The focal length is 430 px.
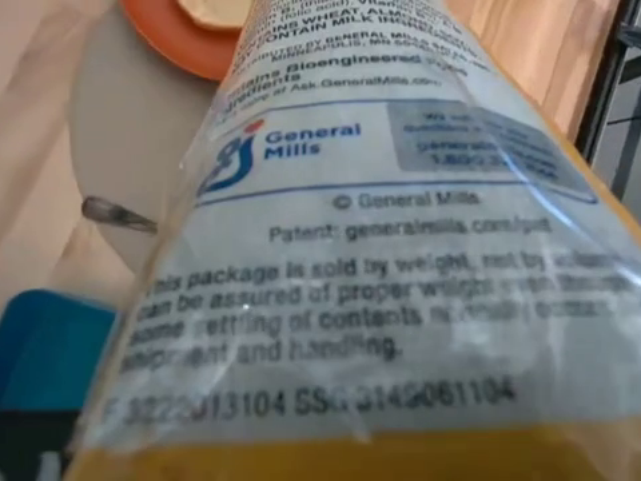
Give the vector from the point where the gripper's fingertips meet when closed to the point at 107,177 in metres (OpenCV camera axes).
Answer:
(-0.202, -0.075, 0.281)

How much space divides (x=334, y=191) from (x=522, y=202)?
0.022 m

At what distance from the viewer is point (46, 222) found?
0.376 meters

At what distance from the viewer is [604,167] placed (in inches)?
66.86

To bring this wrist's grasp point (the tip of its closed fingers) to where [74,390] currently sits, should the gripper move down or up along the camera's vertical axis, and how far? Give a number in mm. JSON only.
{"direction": "down", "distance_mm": 109}

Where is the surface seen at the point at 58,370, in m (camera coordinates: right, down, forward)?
(-0.221, 0.110, 0.372)

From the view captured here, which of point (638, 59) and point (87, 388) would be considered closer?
point (87, 388)

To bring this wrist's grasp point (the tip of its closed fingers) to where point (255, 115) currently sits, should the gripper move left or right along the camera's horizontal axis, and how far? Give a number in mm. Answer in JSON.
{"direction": "left", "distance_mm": 25}

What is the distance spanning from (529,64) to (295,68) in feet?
1.878

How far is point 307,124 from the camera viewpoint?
0.061 metres

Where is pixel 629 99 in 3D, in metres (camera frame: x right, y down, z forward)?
(1.291, -0.589, 1.753)

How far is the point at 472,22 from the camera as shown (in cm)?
51.4

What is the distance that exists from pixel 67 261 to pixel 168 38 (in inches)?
8.39

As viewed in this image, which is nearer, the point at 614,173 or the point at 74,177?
the point at 74,177

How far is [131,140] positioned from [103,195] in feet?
0.180

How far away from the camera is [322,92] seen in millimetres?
66

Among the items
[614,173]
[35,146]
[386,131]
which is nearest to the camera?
[386,131]

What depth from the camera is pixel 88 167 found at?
386 millimetres

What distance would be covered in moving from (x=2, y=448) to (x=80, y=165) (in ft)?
1.316

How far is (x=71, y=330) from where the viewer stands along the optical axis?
376mm

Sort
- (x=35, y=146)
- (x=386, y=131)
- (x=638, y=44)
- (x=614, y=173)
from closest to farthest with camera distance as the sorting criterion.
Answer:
(x=386, y=131) < (x=35, y=146) < (x=638, y=44) < (x=614, y=173)

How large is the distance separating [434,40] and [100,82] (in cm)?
39.2

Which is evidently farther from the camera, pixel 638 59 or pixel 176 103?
pixel 638 59

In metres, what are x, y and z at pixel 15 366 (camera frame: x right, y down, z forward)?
(-0.248, 0.103, 0.360)

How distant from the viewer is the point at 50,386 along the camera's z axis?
37.0 cm

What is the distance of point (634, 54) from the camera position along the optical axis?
0.573 metres

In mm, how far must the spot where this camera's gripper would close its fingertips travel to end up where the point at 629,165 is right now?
2094
